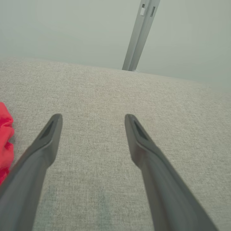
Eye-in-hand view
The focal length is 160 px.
Q: Tell me how far into the scene pixel [76, 59] sits, measured from the camera.
1) 5in 2) 11in 3) 22in 4) 2in
A: 3
Q: distance from camera to pixel [228, 181]?
1) 8in 2) 5in 3) 12in 4) 3in
A: 1
Q: How far is pixel [9, 127] beyond pixel [173, 191] as seen from the camera? No need to be exact.
A: 3in.
Q: Of the two, pixel [111, 15] and pixel [135, 171], which is closest to the camera?
1) pixel [135, 171] 2) pixel [111, 15]
A: 1
Q: What's the range from the camera to pixel [159, 17]?
1) 11in 2) 6in 3) 21in
A: 3
Q: distance pixel [159, 17] and pixel [111, 15]
No need to be exact.
A: 6in.
Q: What's the as-the-crow-flies distance from pixel [228, 181] to pixel [76, 59]?
1) 21in 2) 87in 3) 10in 4) 43in
A: 1
